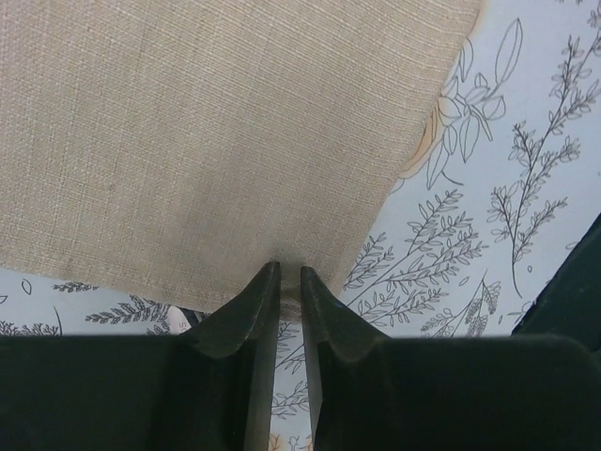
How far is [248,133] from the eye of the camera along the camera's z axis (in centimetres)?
12.6

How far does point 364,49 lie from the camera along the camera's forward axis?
120 mm

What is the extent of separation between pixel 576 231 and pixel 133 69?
0.195 m

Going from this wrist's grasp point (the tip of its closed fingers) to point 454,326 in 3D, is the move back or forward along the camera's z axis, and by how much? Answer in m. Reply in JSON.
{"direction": "forward", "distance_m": 0.033}

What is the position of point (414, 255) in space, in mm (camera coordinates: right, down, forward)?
(53, 11, 160)

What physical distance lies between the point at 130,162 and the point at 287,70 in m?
0.061

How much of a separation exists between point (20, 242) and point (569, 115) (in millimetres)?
212

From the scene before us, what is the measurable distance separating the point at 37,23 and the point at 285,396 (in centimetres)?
17.8

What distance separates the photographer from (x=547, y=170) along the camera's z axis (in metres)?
0.152

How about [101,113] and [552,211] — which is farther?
[552,211]

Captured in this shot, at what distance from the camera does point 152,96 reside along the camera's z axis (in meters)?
0.117

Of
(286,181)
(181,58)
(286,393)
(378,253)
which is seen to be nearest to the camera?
(181,58)

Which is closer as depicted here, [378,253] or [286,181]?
[286,181]

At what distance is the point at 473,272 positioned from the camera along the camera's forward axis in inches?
6.65

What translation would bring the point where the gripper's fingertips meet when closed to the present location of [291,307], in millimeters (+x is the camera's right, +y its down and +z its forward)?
(1, 16, 11)

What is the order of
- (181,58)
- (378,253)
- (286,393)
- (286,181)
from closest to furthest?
(181,58) < (286,181) < (378,253) < (286,393)

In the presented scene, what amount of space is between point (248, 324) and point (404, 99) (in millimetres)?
95

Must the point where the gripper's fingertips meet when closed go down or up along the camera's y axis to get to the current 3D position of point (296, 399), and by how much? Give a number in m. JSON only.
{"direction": "down", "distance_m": 0.069}

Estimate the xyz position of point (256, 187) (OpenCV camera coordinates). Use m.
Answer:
(-0.013, -0.015, 0.135)

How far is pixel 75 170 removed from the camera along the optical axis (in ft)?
0.402

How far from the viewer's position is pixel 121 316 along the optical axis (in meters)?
0.150

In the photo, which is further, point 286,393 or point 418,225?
point 286,393

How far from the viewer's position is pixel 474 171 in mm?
147

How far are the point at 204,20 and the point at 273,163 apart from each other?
0.049m

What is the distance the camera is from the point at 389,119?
0.433ft

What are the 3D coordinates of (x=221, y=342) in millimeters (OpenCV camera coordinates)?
(-14, 22, 72)

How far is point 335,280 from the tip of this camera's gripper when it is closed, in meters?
0.022
